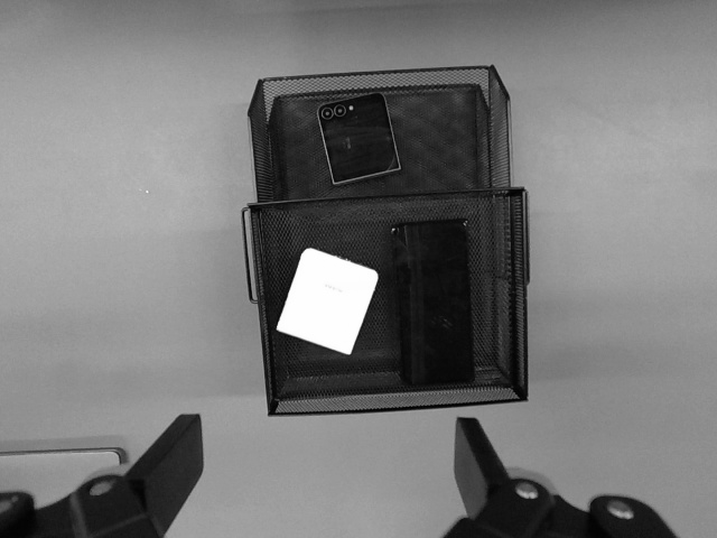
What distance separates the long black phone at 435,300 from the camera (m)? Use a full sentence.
The long black phone at 435,300 lies at roughly 0.407 m from the camera.
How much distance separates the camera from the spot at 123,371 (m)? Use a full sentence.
The spot at 123,371 is at a depth of 0.563 m.
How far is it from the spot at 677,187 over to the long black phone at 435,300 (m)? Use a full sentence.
As the crow flies, the spot at 677,187 to the long black phone at 435,300 is 0.368 m.
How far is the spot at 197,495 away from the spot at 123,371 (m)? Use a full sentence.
Taking depth into account, the spot at 197,495 and the spot at 123,371 are 0.196 m apart.
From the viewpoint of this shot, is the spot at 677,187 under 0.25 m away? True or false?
false
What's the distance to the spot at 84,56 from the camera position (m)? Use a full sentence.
Seen from the camera, the spot at 84,56 lies at a depth of 0.517 m.
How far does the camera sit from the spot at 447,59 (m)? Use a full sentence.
The spot at 447,59 lies at roughly 0.516 m from the camera.
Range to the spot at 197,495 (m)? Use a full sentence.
The camera sees the spot at 197,495 at a depth of 0.583 m.
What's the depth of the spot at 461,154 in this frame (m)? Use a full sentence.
The spot at 461,154 sits 0.526 m from the camera.
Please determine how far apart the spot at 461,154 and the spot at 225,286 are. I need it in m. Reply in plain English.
Straight-line distance, the spot at 461,154 to the spot at 225,286: 0.335 m.
